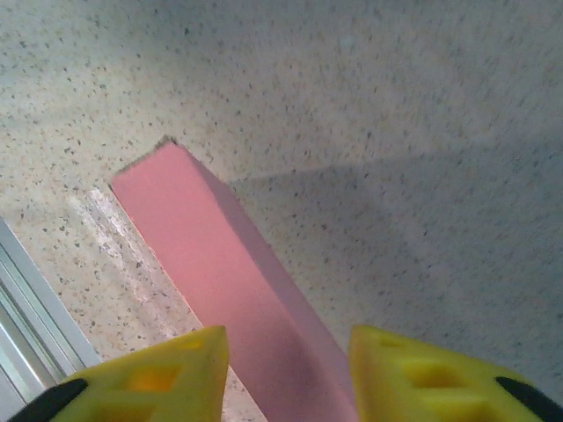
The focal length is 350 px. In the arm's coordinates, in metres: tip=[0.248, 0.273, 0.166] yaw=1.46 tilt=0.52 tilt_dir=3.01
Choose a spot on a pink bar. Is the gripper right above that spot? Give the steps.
Pink bar: at (220, 264)
Going straight down, the gripper lands at: (286, 319)
Error right in the image ≈ -0.022 m
Error up in the image ≈ 0.019 m
Image right, in the arm's axes = (cos(yaw), sin(yaw)) = (cos(1.46), sin(1.46)) = (0.111, 0.994)
Image up, in the arm's axes = (-sin(yaw), cos(yaw)) = (-0.994, 0.111)
Move = error right × image right + error up × image up = -0.022 × (0.111, 0.994) + 0.019 × (-0.994, 0.111) = (-0.021, -0.020) m
New position = tip + move = (0.248, 0.273) + (-0.021, -0.020) = (0.227, 0.253) m
Distance to move = √((-0.021)² + (-0.020)²) = 0.029 m
Lined up (within 0.02 m)? 0.029 ≥ 0.02, so no
